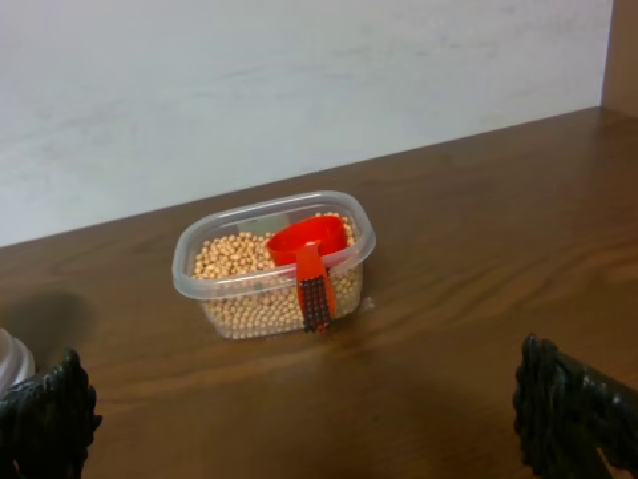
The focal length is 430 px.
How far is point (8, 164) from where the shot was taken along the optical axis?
52.8 centimetres

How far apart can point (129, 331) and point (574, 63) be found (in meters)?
0.693

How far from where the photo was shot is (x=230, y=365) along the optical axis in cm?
33.4

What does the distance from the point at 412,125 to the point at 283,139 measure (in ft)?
0.620

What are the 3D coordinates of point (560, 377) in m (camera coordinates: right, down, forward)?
(0.043, 0.025, 0.080)

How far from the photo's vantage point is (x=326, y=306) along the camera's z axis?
256 mm

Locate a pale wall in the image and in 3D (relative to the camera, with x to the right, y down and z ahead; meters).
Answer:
(205,92), at (-0.147, -0.189, 0.544)

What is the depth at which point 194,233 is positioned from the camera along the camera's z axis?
374 mm

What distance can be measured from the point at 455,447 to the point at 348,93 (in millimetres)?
464

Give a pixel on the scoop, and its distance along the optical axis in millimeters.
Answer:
(307, 264), 294 millimeters

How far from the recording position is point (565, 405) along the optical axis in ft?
0.250

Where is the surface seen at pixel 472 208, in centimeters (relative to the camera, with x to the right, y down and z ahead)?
(16.5, -3.4, 47.6)

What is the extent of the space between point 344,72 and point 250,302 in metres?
0.378

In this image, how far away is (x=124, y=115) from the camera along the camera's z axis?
53.3 cm

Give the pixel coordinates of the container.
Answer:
[275, 266]

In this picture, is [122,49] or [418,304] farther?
[122,49]

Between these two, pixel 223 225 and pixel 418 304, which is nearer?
pixel 418 304

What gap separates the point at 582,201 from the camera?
0.455 metres

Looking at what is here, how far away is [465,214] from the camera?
18.41 inches
